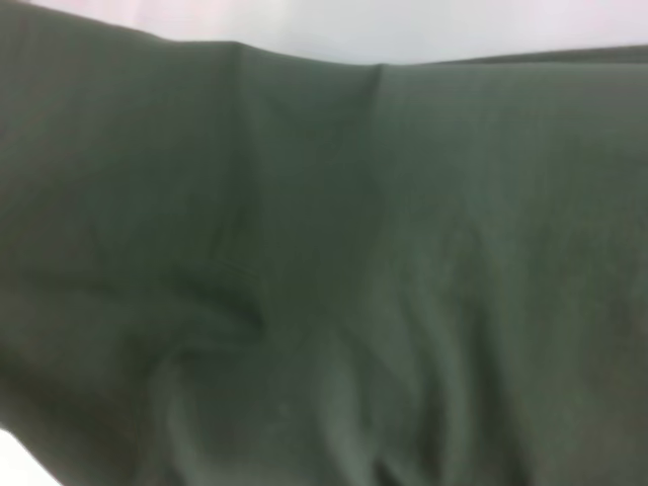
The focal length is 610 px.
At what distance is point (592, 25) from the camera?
0.592 feet

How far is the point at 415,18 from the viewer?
0.230 metres

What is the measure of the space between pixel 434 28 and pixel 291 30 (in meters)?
0.087

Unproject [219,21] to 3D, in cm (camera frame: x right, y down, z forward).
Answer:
(-6.0, -12.0, 33.3)

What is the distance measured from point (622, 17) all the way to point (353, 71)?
0.105 metres

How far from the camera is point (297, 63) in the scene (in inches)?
10.86

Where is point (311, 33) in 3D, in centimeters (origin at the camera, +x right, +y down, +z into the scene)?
(-0.8, -9.3, 27.4)

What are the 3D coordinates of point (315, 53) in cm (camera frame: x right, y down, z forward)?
(-0.6, -8.4, 27.0)

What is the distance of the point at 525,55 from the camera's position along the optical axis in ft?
0.648

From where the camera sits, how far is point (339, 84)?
256 mm

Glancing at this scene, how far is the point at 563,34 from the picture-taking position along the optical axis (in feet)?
0.612

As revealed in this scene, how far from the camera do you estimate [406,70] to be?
23.2 centimetres

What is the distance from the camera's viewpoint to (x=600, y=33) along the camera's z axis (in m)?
0.178

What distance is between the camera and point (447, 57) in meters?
0.219
